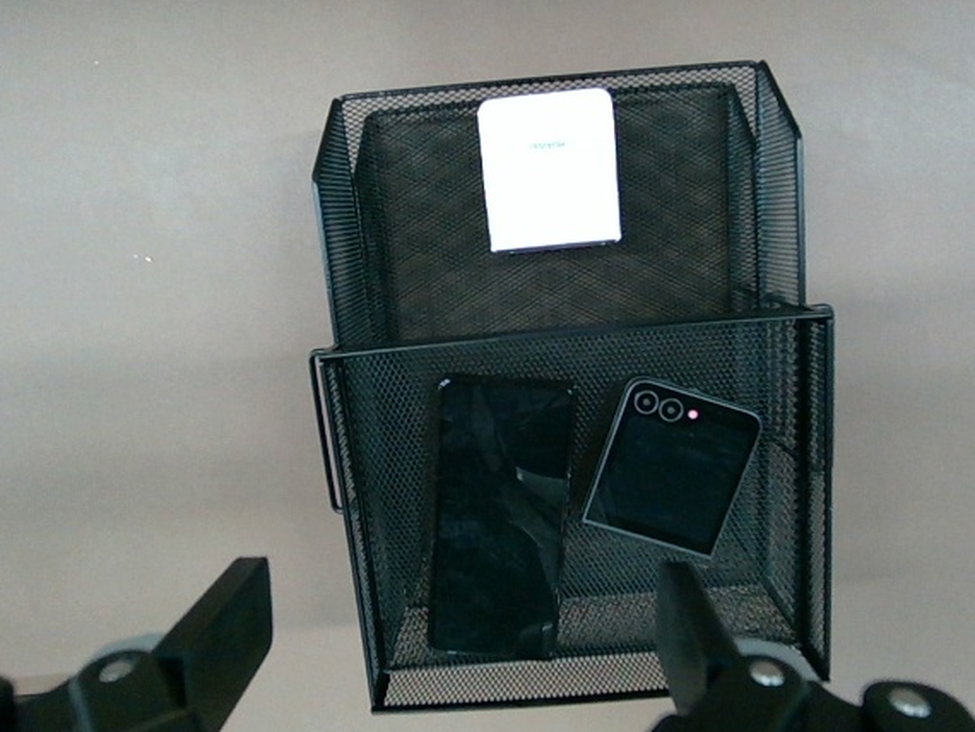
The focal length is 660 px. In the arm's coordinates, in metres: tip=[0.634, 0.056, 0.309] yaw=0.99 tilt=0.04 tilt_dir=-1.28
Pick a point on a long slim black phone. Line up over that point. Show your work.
Long slim black phone: at (503, 428)
Where the gripper would land: (498, 402)
Gap right in the image: about 0.002 m
Gap up in the image: about -0.014 m
Image right, in the arm's axes = (cos(yaw), sin(yaw)) = (cos(0.99), sin(0.99)) = (0.549, 0.836)
Image up, in the arm's axes = (-sin(yaw), cos(yaw)) = (-0.836, 0.549)
Move = gap right * image right + gap up * image up = 0.002 * (0.549, 0.836) + (-0.014) * (-0.836, 0.549) = (0.013, -0.006) m
Target = tip + move = (0.634, 0.056) + (0.013, -0.006) = (0.647, 0.050) m
Length of the move = sqrt(0.013^2 + (-0.006)^2) = 0.014 m
Lined up before the move (within 0.02 m)? 0.014 < 0.02, so yes
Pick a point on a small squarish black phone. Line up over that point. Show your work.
Small squarish black phone: at (678, 447)
Where the gripper would land: (498, 402)
Gap right in the image: about 0.091 m
Gap up in the image: about -0.022 m
Image right, in the arm's axes = (cos(yaw), sin(yaw)) = (cos(0.99), sin(0.99)) = (0.549, 0.836)
Image up, in the arm's axes = (-sin(yaw), cos(yaw)) = (-0.836, 0.549)
Move = gap right * image right + gap up * image up = 0.091 * (0.549, 0.836) + (-0.022) * (-0.836, 0.549) = (0.068, 0.064) m
Target = tip + move = (0.634, 0.056) + (0.068, 0.064) = (0.702, 0.120) m
Length of the move = sqrt(0.068^2 + 0.064^2) = 0.093 m
Lined up before the move (within 0.02 m)? 0.093 >= 0.02, so no
